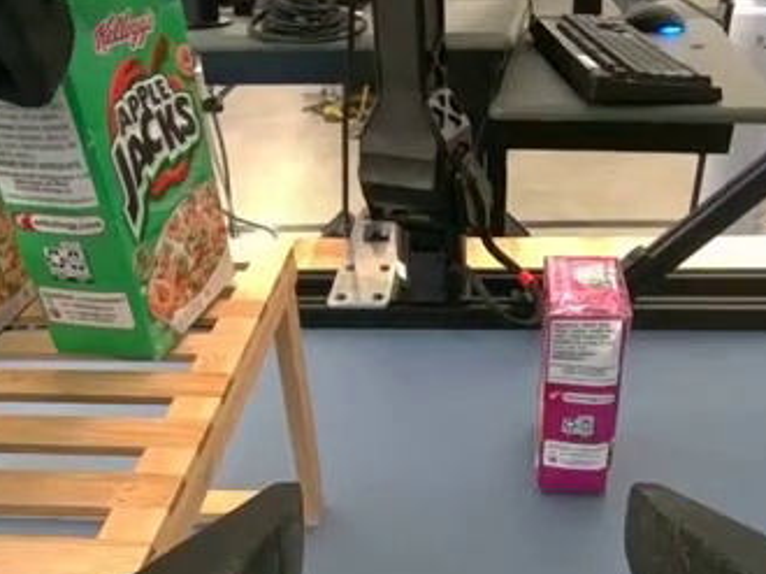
> Would a gripper entering from the left border of the photo reach the pink box seen at (586, 317) sooner than one entering from the right border?
no
> Which thirds line could the green cereal box seen at (100, 156) reach without crossing the centre of the frame: right or left?
left
